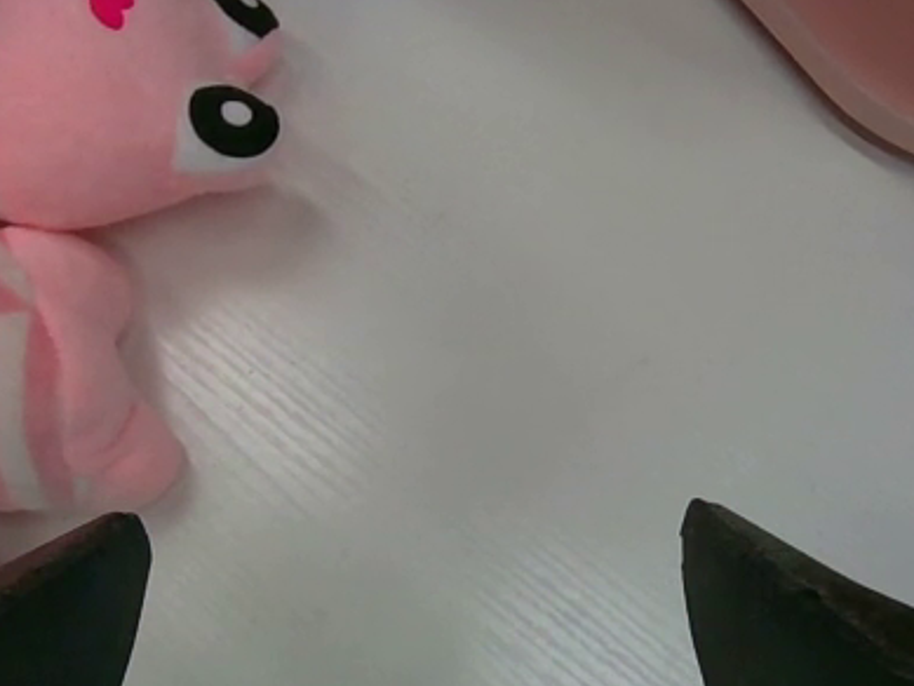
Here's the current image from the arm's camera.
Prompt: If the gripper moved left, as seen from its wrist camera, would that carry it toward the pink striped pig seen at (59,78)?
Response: Yes.

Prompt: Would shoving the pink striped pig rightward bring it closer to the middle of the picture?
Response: Yes.

